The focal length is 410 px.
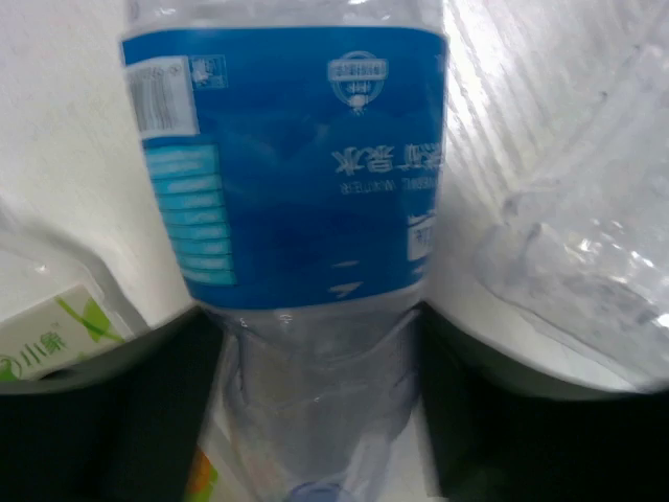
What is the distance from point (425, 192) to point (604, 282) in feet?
0.274

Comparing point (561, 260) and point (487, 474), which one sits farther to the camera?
point (561, 260)

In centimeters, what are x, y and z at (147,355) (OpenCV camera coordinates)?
(-4.0, 2.1, 8.7)

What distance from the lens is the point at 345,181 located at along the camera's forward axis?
93 millimetres

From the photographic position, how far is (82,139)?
0.150 meters

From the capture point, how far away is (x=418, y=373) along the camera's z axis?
0.399ft

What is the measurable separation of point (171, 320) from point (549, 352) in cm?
13.2

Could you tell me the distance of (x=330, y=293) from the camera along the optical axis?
0.102m

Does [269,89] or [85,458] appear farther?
[269,89]

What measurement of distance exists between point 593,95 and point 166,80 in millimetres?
123

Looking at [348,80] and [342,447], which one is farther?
[342,447]

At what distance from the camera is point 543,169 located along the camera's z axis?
13.3cm

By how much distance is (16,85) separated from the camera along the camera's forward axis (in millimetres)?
147

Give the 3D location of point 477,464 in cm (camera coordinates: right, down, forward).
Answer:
(2.5, 3.7, 7.2)

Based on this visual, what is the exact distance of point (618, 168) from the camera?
13.0 cm

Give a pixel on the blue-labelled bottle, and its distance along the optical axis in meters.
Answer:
[287, 157], 0.090 meters

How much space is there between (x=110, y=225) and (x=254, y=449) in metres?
0.100

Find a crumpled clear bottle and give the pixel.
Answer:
(564,261)

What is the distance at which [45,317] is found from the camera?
0.422 feet

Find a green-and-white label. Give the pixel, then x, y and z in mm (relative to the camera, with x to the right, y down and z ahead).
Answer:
(42, 345), at (-89, 27, 124)
